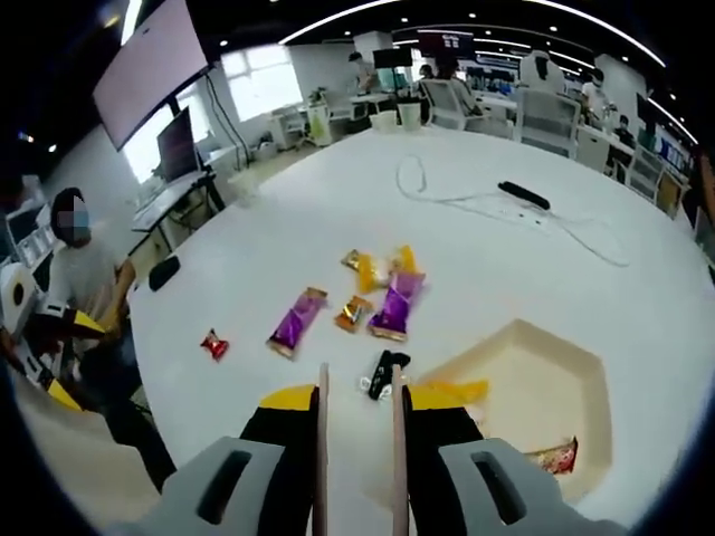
depth of the surface at (297, 336)
[centimetres] No need to be exact. Write numbers in words. twenty-five centimetres
Tell me the distance from the camera to the surface at (396, 77). [centimetres] No need to be exact. Write numbers in words. two hundred sixty-five centimetres
Pick the nearer of the surface at (476, 319) and the surface at (360, 459). the surface at (360, 459)
